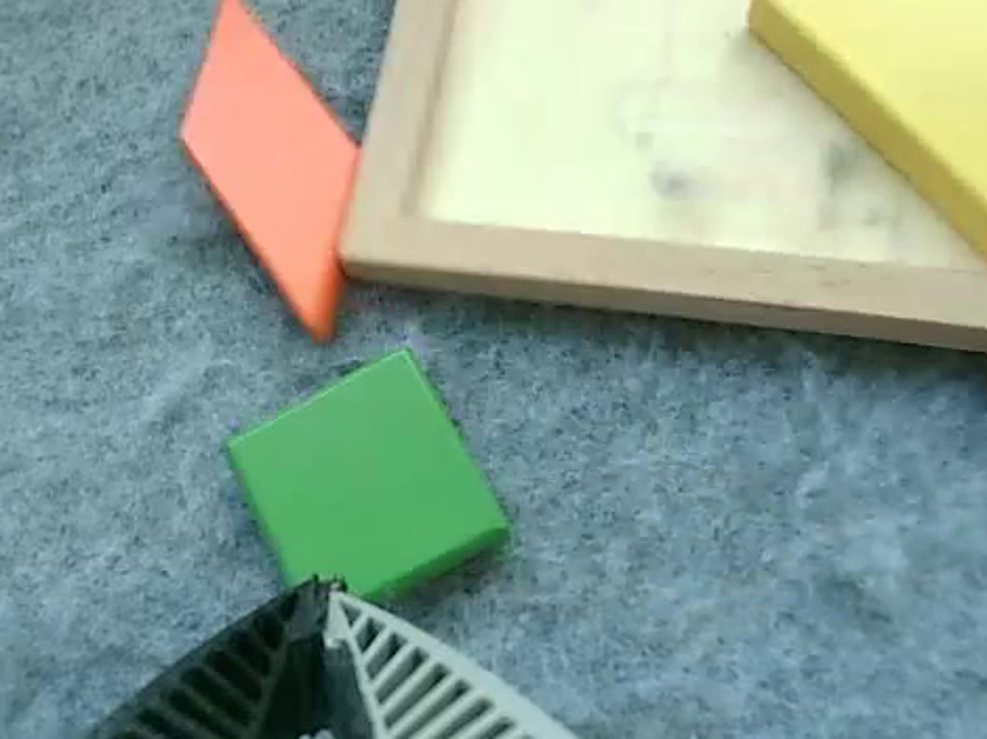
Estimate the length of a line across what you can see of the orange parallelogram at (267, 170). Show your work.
Physical span ≈ 2.6 cm
Edge pixels: (222, 201), (340, 120)
Apparent span = √((340 - 222)² + (201 - 120)²) = 143 px
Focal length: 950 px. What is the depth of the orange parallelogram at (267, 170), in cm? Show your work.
Distance from the camera = focal length · physical span / apparent span = 950 · 2.6 / 143 = 17.3 cm
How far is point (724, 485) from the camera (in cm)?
15.0
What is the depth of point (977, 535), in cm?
14.2
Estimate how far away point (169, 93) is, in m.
0.190
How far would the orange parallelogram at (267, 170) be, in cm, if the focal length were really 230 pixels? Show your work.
Distance from the camera = focal length · physical span / apparent span = 230 · 2.6 / 143 = 4.2 cm
